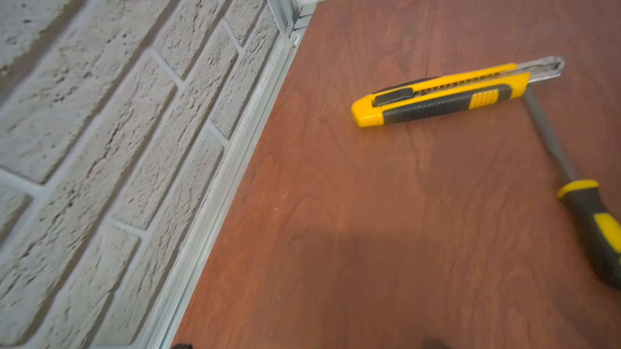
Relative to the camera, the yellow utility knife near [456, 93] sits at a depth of 20.7 cm.
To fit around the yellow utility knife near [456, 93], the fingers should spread 3.3 cm.
